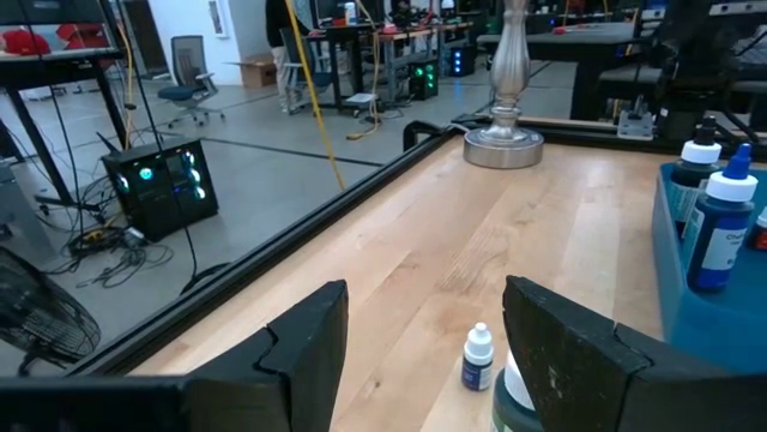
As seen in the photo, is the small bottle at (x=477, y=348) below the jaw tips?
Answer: Yes.
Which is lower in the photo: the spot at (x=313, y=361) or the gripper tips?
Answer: In the photo, the spot at (x=313, y=361) appears lower than the gripper tips.
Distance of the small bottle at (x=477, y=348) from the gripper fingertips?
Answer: Straight-line range from the fingertips to the small bottle at (x=477, y=348): 5.7 inches.
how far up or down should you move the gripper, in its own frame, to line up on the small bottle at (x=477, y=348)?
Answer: The up/down move of the end effector in its own frame that lines it up with the small bottle at (x=477, y=348) is 3.9 inches down.
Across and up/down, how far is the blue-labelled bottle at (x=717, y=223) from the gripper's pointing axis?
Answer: To center the blue-labelled bottle at (x=717, y=223) on the tool axis, the gripper moves 9.0 inches to the right and 1.7 inches down.
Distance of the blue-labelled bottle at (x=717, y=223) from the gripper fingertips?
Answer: Straight-line range from the fingertips to the blue-labelled bottle at (x=717, y=223): 11.2 inches.
